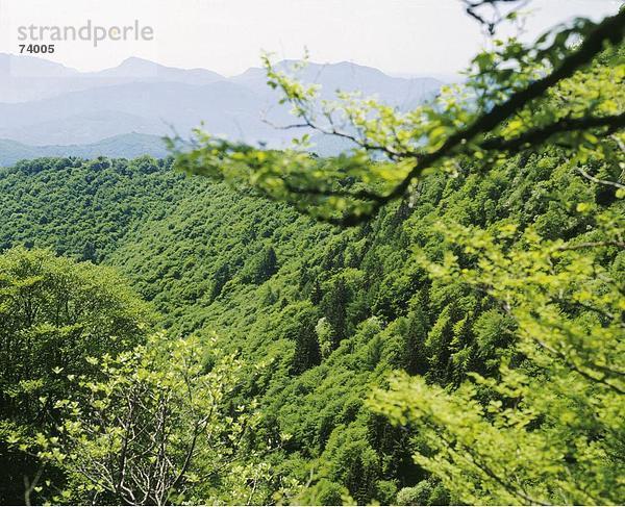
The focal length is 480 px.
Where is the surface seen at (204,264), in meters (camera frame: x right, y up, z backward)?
(-17.89, -1.90, -78.81)

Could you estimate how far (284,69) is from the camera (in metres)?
5.12

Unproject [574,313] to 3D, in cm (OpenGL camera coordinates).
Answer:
(1033, -238, -1873)

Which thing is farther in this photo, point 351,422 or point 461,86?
point 351,422

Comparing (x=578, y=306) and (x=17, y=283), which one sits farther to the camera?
(x=17, y=283)

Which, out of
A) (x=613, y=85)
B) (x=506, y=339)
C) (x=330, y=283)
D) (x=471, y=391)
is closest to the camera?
(x=613, y=85)

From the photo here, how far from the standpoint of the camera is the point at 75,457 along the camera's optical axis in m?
10.8

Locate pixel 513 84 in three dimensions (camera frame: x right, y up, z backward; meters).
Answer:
(1.64, 1.38, -3.89)

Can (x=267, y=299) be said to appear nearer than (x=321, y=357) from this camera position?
No

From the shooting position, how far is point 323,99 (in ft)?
16.5

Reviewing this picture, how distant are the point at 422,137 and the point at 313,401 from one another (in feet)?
104

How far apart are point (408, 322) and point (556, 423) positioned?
923 inches

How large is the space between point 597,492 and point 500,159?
474 centimetres

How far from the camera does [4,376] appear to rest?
84.4 ft

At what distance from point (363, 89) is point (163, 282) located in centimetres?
7778

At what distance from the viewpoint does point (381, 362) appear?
30.2 metres

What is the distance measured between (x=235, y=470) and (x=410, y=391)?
849 cm

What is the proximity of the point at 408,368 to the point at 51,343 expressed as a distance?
65.6 ft

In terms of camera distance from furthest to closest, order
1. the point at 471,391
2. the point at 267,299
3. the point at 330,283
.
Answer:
the point at 267,299 → the point at 330,283 → the point at 471,391

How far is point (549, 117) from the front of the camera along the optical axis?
324 centimetres

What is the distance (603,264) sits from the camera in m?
19.6

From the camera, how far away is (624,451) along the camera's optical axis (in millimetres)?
6844

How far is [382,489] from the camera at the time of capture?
21.4 m
